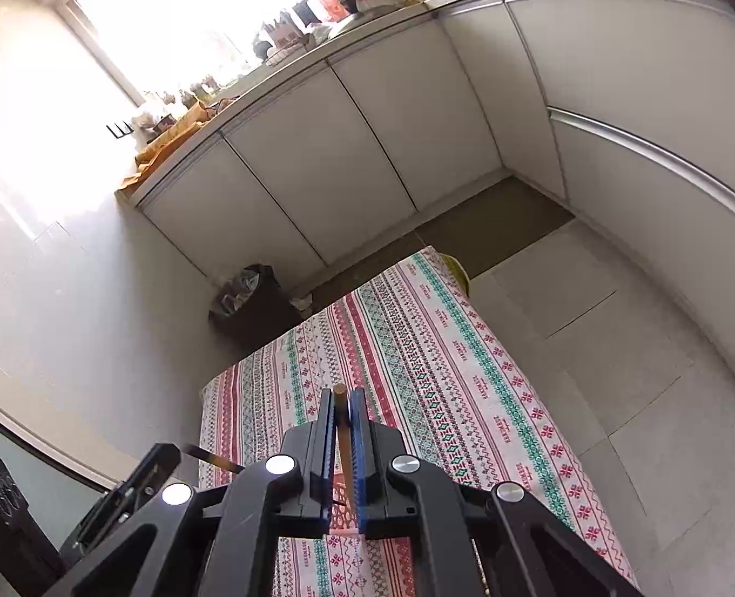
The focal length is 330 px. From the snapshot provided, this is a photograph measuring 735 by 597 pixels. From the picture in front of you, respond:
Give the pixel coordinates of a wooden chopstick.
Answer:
[344, 448]

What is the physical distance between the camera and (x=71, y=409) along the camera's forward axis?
0.414 metres

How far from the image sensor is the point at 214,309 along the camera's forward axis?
1.089 metres

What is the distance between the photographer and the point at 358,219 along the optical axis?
1.193 metres

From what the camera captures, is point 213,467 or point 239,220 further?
point 239,220

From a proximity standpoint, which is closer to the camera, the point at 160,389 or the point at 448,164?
the point at 160,389

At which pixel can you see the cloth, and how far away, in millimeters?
(430, 372), 482 millimeters

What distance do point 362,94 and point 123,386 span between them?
1.056 metres

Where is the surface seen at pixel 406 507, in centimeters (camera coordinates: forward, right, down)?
(6.5, 1.0, 4.7)

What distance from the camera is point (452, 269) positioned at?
2.418 feet

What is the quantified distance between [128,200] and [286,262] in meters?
0.646

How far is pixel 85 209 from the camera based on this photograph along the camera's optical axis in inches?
27.09

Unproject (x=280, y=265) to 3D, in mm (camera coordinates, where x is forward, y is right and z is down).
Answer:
(1231, -330, -126)

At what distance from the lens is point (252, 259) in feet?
3.893

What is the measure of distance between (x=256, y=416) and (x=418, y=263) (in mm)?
436

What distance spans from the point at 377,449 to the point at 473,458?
13.63 inches

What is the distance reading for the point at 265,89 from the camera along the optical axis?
83.7cm

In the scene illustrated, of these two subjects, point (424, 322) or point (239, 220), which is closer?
point (424, 322)

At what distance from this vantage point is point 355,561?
33.1cm
